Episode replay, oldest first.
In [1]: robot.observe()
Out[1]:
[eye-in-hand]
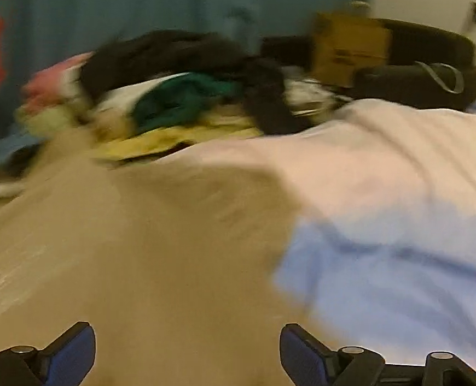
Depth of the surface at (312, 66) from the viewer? 153.3 centimeters
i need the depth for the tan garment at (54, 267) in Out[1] 25.2 centimeters
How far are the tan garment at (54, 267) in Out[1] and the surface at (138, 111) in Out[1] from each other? 78.9 centimeters
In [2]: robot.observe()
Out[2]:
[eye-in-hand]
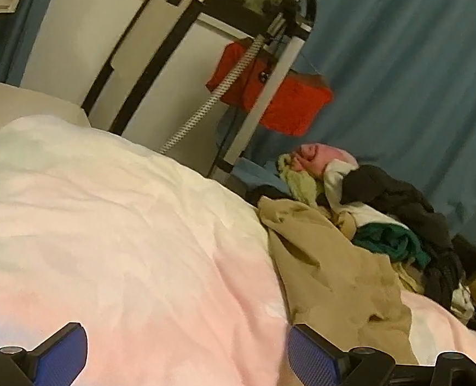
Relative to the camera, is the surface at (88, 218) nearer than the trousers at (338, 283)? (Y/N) Y
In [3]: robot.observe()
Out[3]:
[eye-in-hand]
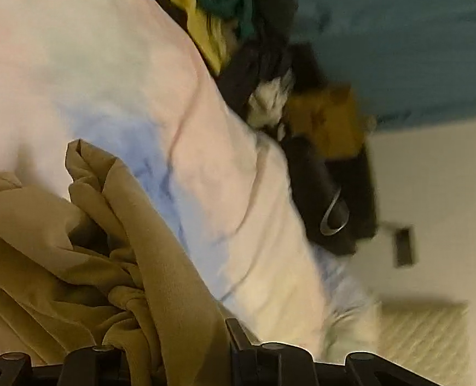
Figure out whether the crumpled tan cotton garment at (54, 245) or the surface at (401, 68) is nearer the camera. The crumpled tan cotton garment at (54, 245)
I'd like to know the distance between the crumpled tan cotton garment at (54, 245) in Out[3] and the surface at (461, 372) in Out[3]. 143.3 centimeters
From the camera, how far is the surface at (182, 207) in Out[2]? 52.5 centimeters
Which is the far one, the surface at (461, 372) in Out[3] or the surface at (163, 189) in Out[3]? The surface at (461, 372) in Out[3]
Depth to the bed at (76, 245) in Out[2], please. 36.8 centimeters
